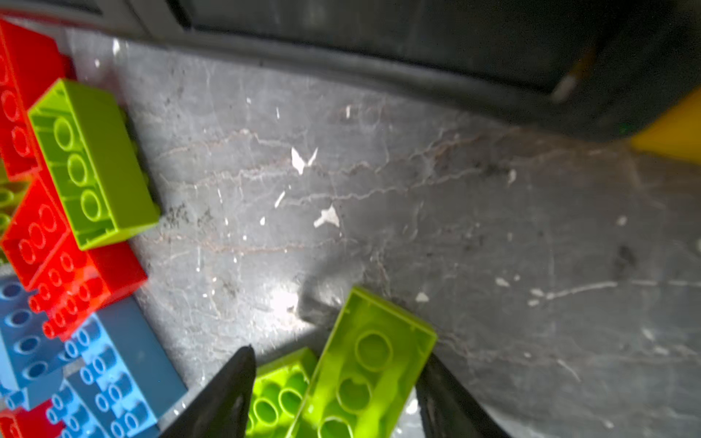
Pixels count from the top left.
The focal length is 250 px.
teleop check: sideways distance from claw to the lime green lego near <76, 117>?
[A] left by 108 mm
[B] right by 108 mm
A
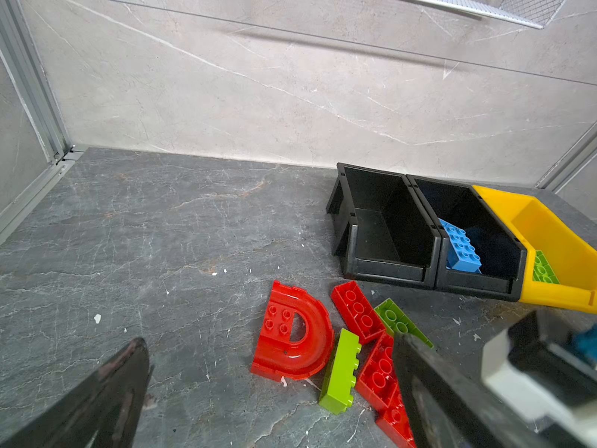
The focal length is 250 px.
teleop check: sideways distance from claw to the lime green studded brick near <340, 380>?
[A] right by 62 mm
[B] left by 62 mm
A
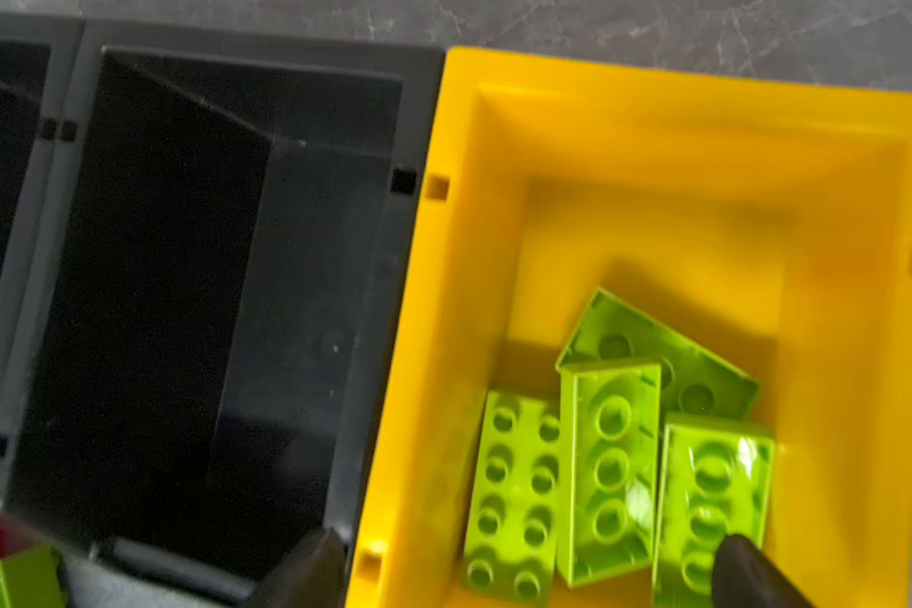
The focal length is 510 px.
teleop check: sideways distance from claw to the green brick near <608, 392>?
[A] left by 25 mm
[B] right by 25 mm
B
